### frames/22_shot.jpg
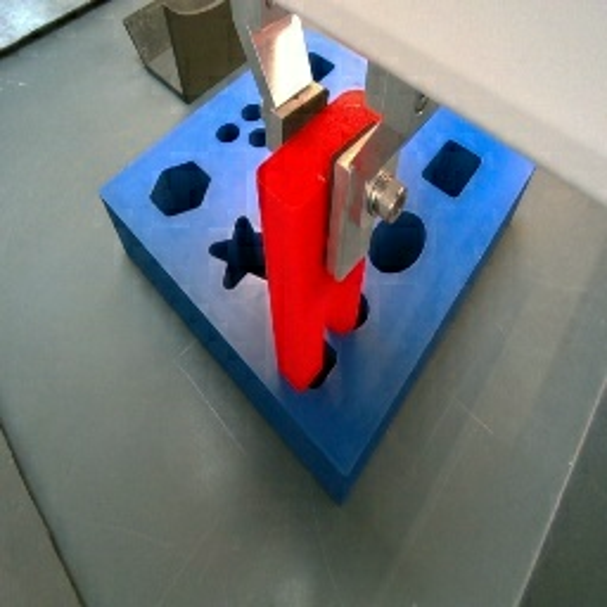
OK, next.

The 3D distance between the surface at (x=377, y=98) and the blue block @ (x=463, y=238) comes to 16 cm.
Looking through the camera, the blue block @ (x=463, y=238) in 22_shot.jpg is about 24 cm away.
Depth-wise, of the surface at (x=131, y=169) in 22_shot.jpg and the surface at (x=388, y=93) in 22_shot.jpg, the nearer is the surface at (x=388, y=93) in 22_shot.jpg.
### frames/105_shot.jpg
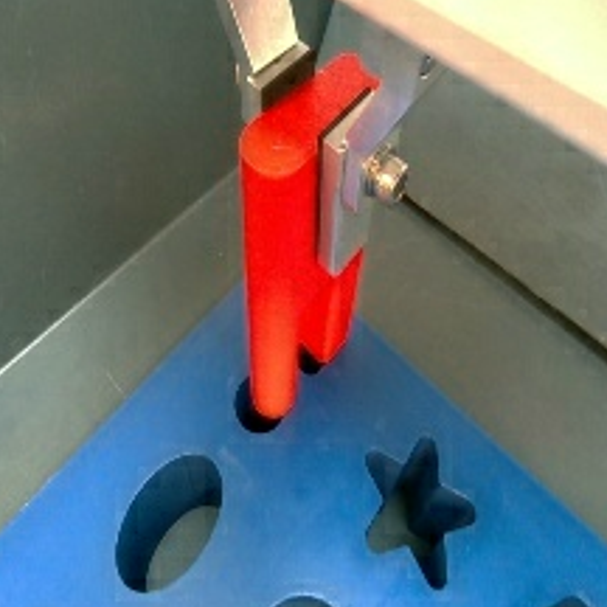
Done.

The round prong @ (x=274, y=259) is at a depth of 13 cm.
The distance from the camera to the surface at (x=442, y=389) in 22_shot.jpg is 25 cm.
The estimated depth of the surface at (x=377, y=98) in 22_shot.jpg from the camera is 10 cm.
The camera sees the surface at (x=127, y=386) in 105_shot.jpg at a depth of 25 cm.
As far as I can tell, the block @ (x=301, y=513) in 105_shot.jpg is 17 cm from the camera.
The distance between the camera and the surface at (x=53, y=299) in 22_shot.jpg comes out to 29 cm.
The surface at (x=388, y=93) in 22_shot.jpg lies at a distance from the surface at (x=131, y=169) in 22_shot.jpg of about 24 cm.
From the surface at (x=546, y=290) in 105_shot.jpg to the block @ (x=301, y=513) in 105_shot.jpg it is 21 cm.
